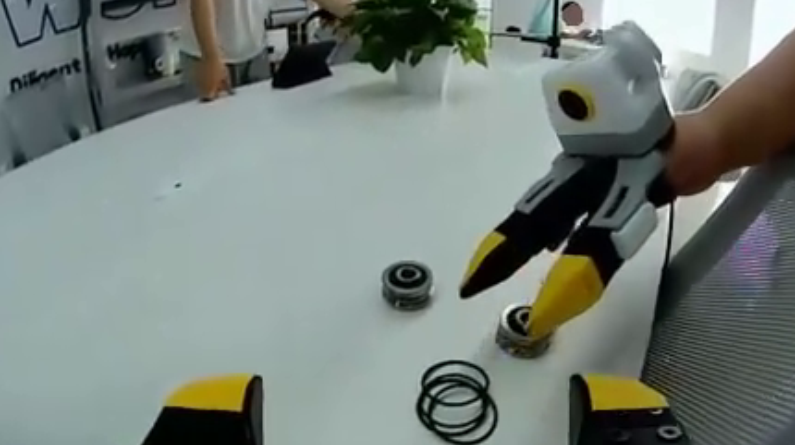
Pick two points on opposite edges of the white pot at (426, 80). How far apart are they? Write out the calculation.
Real size: about 12.8 cm
Edge pixels: (396, 72), (448, 72)
Size in pixels = 448 - 396 = 52 px
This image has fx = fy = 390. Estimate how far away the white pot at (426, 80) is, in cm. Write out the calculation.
Depth = focal length * real size / size in pixels = 390 * 12.8 / 52 = 96.0 cm
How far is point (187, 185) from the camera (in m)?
0.486
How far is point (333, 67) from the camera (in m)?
1.340
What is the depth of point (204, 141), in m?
0.650
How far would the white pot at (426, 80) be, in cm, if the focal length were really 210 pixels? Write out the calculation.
Depth = focal length * real size / size in pixels = 210 * 12.8 / 52 = 51.7 cm
